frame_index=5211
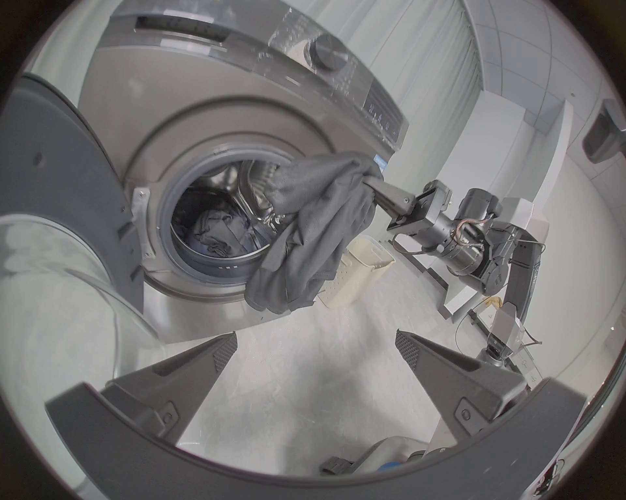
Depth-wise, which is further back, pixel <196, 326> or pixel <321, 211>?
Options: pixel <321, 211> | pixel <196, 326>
pixel <196, 326>
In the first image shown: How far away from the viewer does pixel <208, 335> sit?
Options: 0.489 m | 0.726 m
0.489 m
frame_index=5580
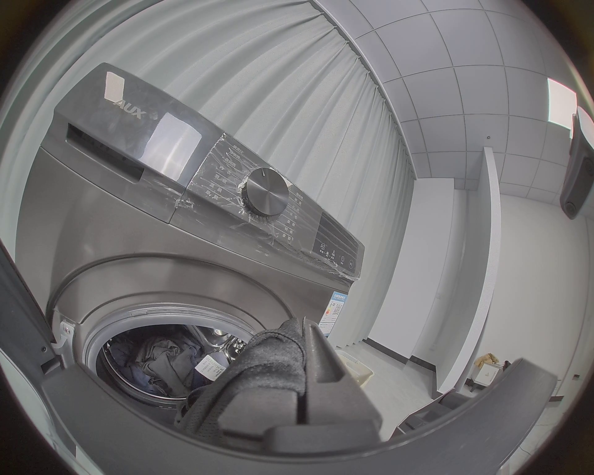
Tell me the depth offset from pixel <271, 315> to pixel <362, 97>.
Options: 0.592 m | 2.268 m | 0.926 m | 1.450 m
0.926 m
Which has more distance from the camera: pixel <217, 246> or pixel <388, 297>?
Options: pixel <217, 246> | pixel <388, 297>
pixel <388, 297>
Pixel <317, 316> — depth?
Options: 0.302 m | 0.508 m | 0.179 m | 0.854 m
0.302 m
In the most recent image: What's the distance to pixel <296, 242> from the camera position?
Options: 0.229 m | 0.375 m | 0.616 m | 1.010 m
0.229 m
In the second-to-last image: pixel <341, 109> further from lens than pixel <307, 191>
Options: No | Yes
Yes
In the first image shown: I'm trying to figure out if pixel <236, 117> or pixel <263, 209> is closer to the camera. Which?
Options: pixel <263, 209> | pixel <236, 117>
pixel <236, 117>
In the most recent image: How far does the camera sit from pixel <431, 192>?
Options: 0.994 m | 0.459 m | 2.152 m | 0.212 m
2.152 m
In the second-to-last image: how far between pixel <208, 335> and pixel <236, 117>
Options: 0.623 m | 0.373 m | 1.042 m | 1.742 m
0.623 m
